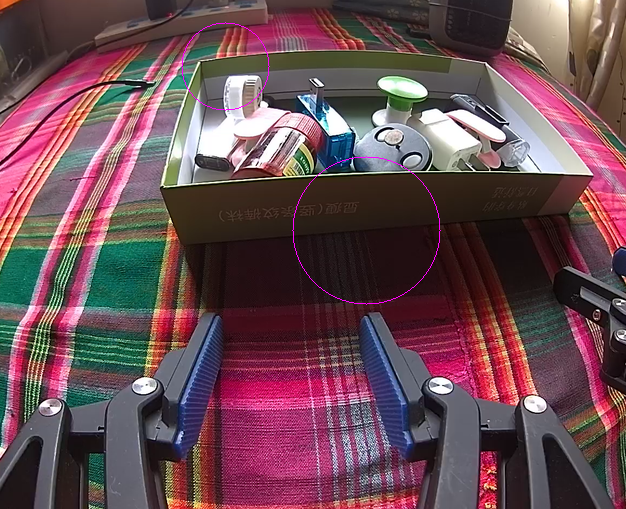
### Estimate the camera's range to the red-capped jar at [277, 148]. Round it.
6 inches

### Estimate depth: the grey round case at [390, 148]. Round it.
7 inches

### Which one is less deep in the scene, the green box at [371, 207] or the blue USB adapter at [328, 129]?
The green box

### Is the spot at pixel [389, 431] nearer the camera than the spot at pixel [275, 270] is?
Yes

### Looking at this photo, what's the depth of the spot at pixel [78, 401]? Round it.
4 inches

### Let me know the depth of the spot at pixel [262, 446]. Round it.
4 inches

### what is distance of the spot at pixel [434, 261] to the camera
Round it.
6 inches

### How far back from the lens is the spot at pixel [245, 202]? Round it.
5 inches

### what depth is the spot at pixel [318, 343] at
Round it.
5 inches

